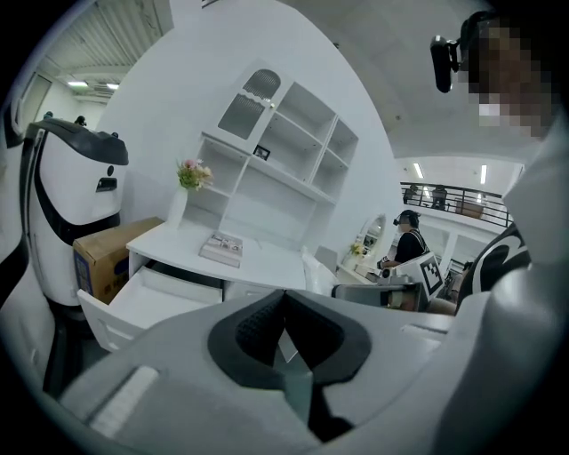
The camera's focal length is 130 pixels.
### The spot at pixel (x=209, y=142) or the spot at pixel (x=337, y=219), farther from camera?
spot at pixel (x=337, y=219)

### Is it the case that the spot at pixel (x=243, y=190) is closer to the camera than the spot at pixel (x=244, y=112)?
No.

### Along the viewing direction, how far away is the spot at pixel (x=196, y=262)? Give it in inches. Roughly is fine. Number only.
17

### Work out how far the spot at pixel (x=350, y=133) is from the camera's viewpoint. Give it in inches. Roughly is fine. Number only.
38

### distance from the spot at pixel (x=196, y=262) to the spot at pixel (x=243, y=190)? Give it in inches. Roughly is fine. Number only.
27

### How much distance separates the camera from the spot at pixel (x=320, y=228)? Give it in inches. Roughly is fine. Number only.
43

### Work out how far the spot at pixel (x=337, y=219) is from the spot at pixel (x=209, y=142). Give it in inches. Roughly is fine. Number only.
53

